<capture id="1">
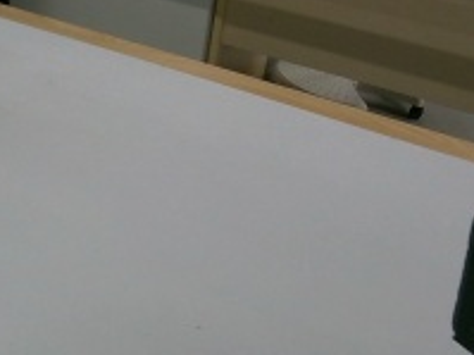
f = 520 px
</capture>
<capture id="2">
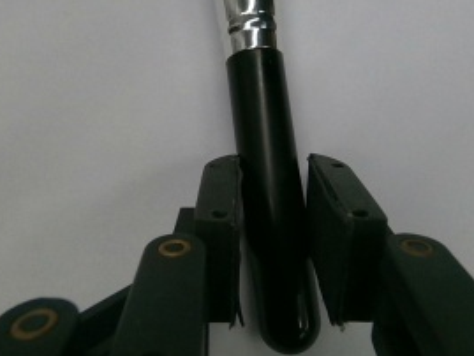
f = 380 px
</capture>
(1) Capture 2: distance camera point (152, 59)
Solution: approximately 11.9 cm
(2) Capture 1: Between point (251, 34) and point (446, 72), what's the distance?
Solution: approximately 52.0 cm
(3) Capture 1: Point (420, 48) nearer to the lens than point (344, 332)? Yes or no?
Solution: no
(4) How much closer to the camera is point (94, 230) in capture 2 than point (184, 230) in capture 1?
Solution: 15.0 cm
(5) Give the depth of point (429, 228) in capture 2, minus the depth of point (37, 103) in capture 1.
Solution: -24.0 cm
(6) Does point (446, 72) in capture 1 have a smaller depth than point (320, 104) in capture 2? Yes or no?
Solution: no
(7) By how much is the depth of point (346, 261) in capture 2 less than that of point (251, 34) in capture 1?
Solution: 144.3 cm
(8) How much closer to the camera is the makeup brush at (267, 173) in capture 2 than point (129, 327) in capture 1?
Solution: 11.1 cm
